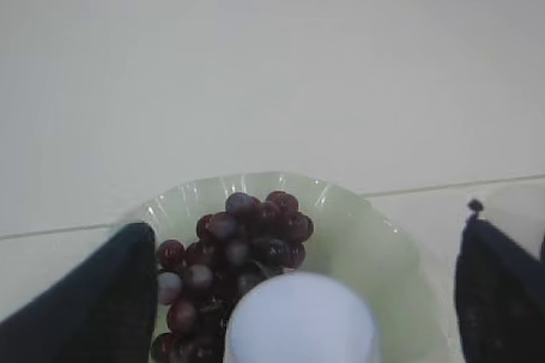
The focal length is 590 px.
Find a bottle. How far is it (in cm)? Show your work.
Position in the image: (301, 337)
Edges: (226, 343), (379, 343)
Span in pixels = 379 - 226 = 153 px
True span ≈ 4.0 cm
Distance from the camera = focal length × true span / span in pixels = 590 × 4.0 / 153 = 15.4 cm
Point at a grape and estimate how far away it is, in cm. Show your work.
Position in the image: (170, 285)
Edges: (170, 272), (170, 303)
Span in pixels = 303 - 272 = 31 px
True span ≈ 1.8 cm
Distance from the camera = focal length × true span / span in pixels = 590 × 1.8 / 31 = 34.3 cm
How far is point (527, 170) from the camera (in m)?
0.542
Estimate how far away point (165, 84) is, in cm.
69.7
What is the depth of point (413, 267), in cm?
38.5
